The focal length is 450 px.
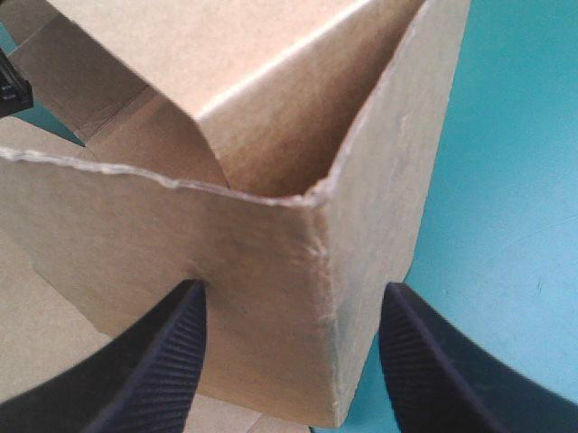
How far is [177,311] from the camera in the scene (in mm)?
98

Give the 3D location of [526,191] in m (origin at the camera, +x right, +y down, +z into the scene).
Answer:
(0.139, -0.002, 0.262)

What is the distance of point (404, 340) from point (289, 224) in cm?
4.1

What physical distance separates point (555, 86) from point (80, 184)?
0.291 m

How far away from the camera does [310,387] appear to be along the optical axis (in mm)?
165

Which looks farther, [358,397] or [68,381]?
[358,397]

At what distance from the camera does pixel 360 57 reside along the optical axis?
12.1 cm

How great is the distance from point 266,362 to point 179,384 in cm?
6.7

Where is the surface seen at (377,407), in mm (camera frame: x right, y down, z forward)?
(46, 111, 235)

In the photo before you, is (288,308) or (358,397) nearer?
(288,308)

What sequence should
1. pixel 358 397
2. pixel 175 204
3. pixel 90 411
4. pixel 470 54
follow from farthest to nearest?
pixel 470 54 > pixel 358 397 > pixel 175 204 > pixel 90 411

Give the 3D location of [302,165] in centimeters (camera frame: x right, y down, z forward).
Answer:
(0.4, -0.9, 13.0)

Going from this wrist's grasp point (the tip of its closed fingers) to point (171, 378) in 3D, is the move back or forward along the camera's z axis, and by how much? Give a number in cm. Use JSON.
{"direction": "back", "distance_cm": 3.0}

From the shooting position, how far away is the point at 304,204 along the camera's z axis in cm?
7.8

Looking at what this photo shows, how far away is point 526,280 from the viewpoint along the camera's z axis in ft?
0.797

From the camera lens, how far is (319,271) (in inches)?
3.75

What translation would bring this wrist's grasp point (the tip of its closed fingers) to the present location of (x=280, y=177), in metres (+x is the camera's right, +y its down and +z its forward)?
(-0.003, -0.037, 0.002)

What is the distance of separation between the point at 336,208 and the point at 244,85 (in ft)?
0.111

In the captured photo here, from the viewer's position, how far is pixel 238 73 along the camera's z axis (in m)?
0.098

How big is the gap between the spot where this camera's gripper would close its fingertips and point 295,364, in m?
0.037

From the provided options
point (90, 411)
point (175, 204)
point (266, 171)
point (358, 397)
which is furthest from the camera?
point (358, 397)

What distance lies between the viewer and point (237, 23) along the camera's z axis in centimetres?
10.7

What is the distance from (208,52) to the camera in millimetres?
101

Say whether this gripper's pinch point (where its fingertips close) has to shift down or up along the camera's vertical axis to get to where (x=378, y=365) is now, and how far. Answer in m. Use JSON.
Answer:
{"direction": "down", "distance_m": 0.060}

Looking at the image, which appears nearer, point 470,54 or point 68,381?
point 68,381

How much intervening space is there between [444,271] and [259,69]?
19.8 cm

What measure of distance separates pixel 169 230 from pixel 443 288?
0.193m
